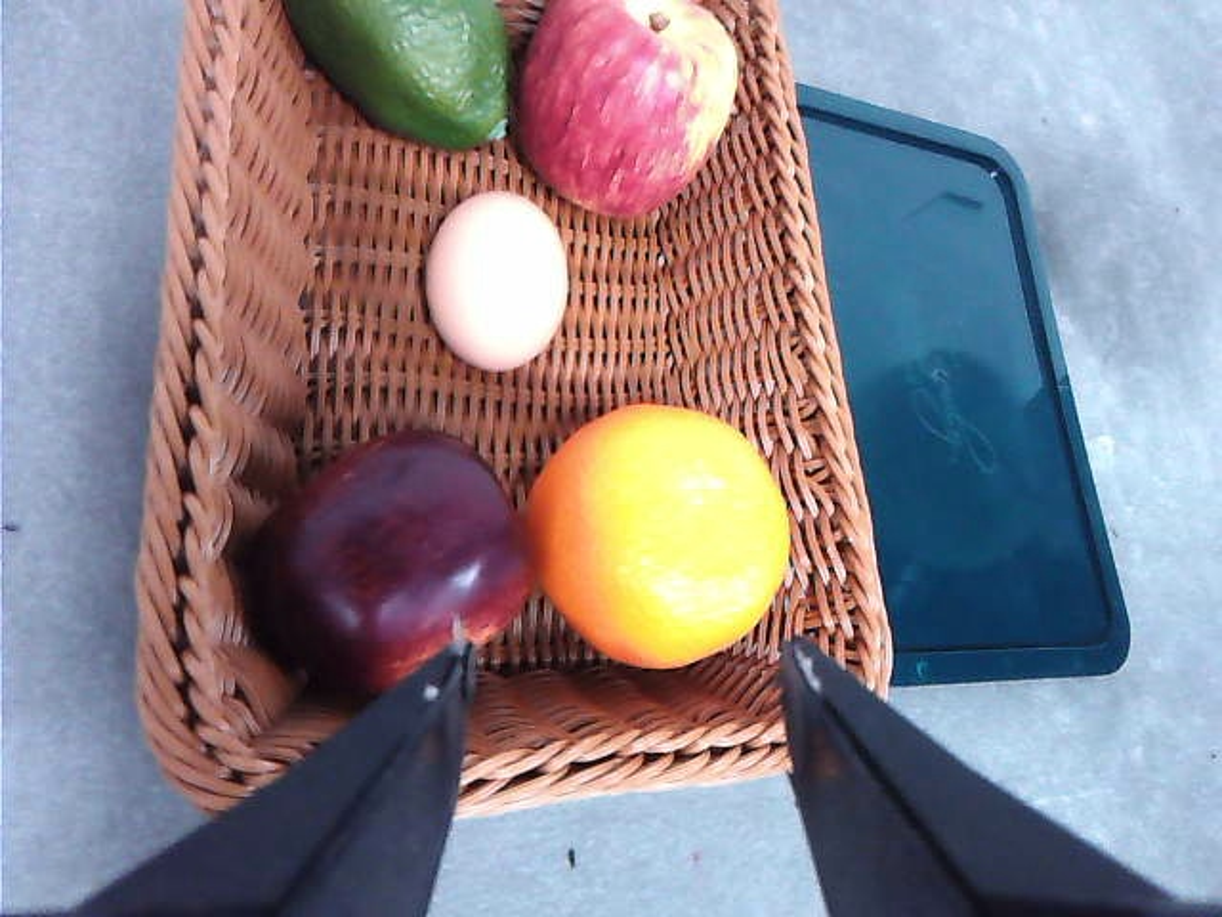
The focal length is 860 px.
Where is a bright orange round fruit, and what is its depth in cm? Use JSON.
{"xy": [655, 511], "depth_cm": 23.3}
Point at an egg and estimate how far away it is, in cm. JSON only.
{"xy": [493, 268], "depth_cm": 26.3}
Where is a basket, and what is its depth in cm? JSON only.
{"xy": [298, 352], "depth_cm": 26.3}
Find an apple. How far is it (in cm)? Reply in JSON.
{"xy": [631, 81], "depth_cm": 26.9}
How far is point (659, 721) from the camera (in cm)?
23.3
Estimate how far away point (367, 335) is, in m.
0.278
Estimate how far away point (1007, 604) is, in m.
0.372
